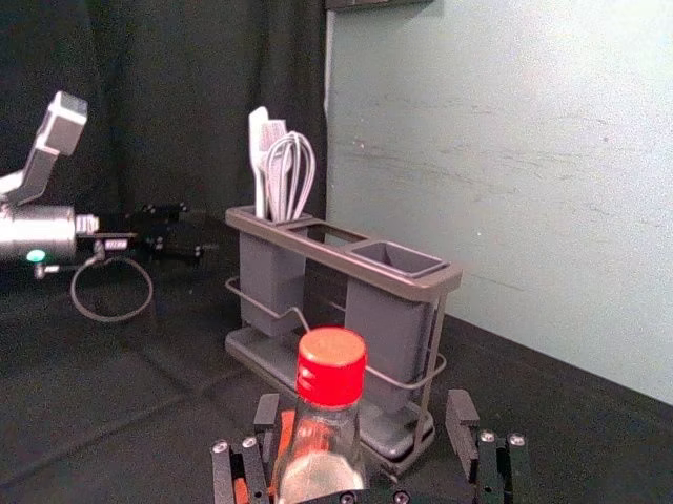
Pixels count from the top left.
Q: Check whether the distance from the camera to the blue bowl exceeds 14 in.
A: I'd need a view that shows the blue bowl, and this one doesn't.
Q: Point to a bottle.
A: (322, 441)
